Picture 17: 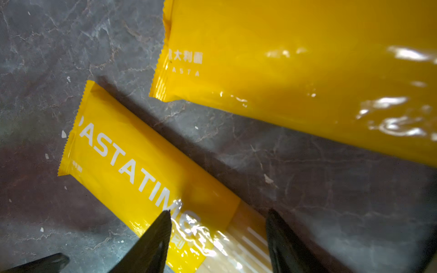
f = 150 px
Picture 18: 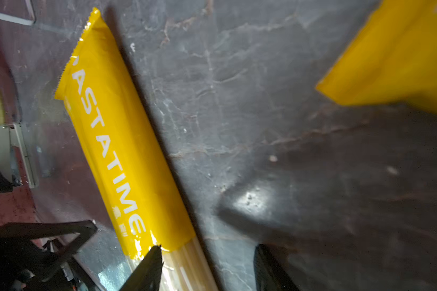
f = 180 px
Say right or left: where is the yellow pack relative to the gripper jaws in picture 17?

left

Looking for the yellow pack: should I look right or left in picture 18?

left

